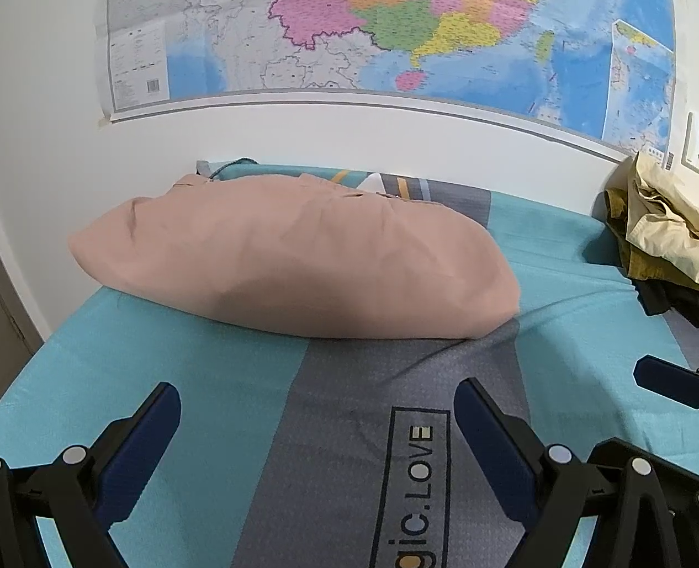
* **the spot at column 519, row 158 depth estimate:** 0.387 m.
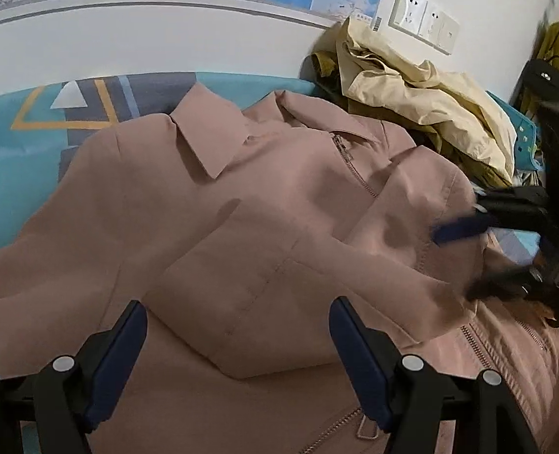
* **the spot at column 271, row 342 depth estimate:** 0.138 m.
